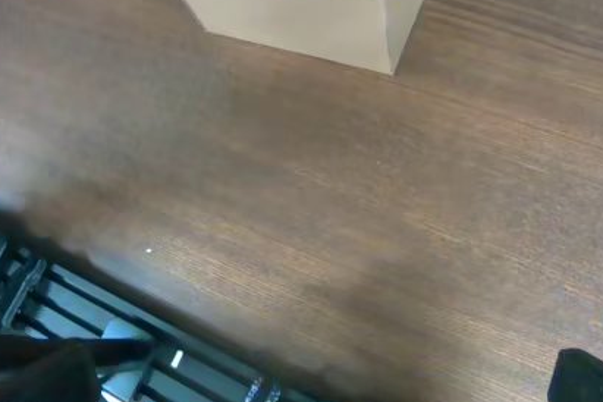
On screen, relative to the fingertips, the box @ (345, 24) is higher.
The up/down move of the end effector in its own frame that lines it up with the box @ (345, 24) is 38 mm up.
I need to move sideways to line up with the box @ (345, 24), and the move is 13 mm to the right.
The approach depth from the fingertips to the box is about 315 mm.
